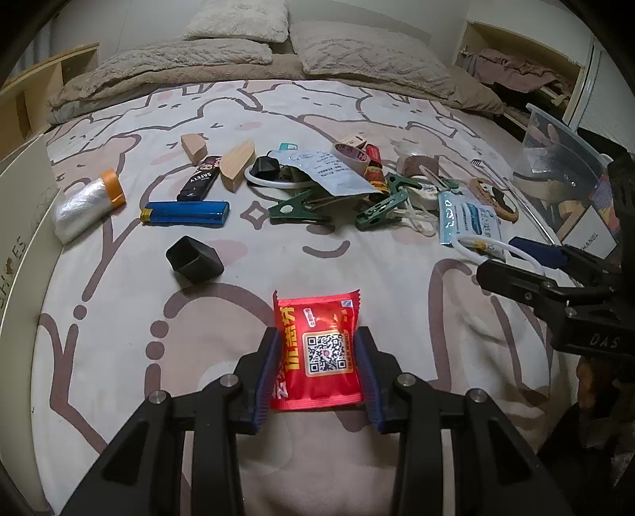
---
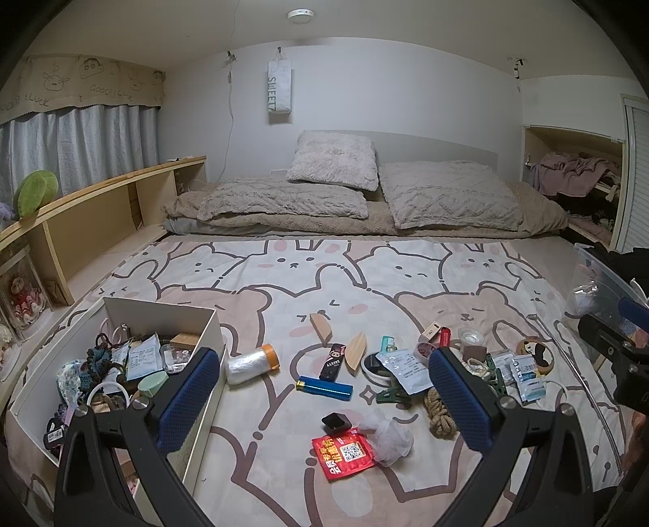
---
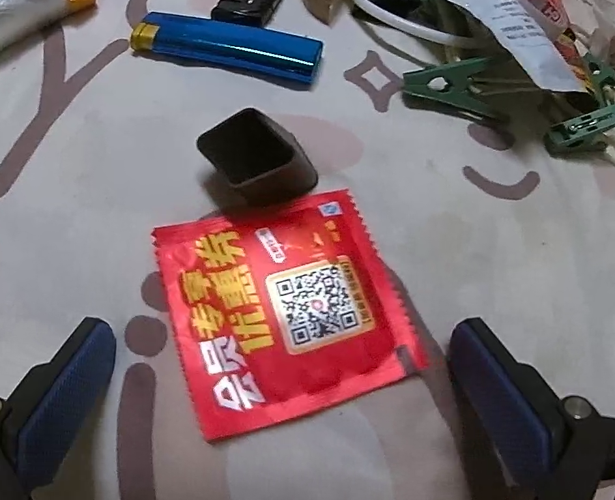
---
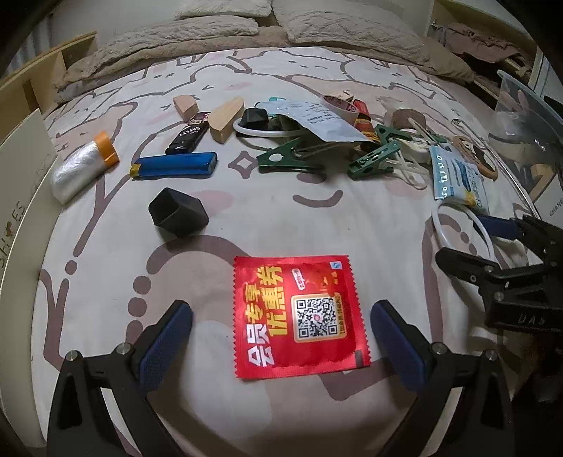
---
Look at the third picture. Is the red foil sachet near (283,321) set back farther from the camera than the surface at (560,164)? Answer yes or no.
no
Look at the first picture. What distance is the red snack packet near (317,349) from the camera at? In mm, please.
~122 mm
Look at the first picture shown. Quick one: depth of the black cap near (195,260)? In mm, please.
~135 mm
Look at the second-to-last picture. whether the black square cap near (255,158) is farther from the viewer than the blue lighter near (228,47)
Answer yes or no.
no
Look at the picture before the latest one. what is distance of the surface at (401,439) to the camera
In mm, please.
~105 mm
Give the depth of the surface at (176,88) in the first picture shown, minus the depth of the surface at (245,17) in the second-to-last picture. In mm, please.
313 mm
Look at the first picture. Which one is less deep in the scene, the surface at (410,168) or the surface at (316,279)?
the surface at (316,279)
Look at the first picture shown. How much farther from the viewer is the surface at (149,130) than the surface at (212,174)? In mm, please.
~91 mm
